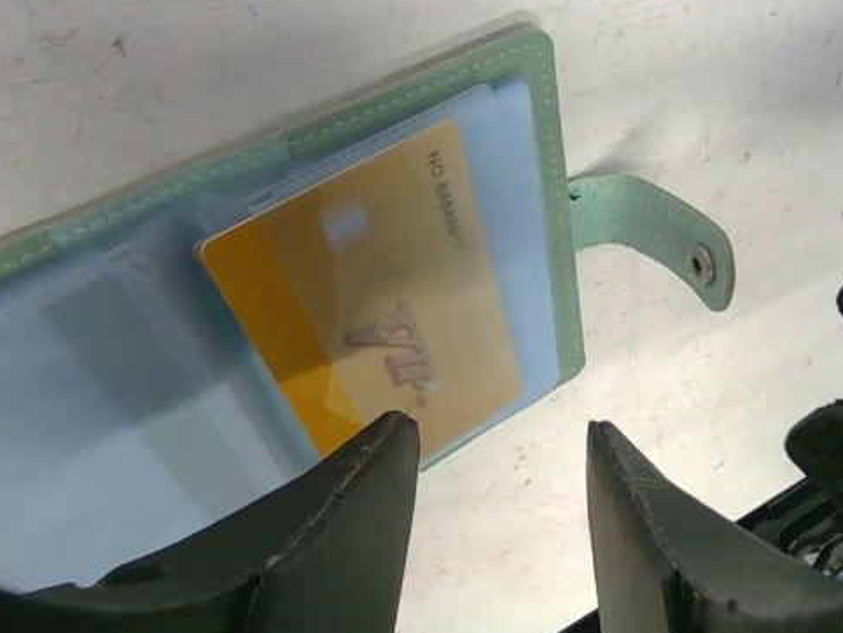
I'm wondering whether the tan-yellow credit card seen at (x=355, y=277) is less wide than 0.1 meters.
Yes
